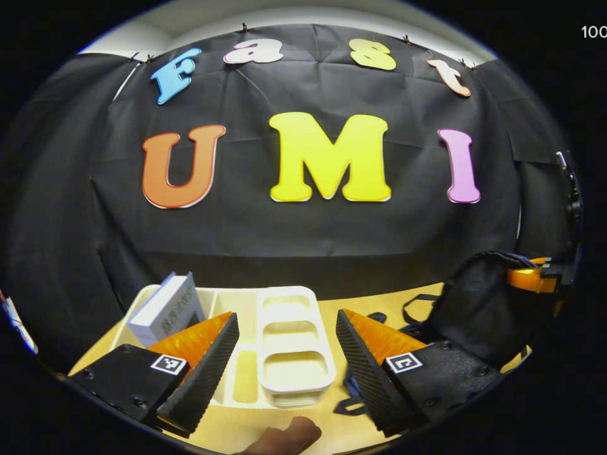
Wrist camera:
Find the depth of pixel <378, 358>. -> 2.9 in
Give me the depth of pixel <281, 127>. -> 18.9 in
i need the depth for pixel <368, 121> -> 18.7 in
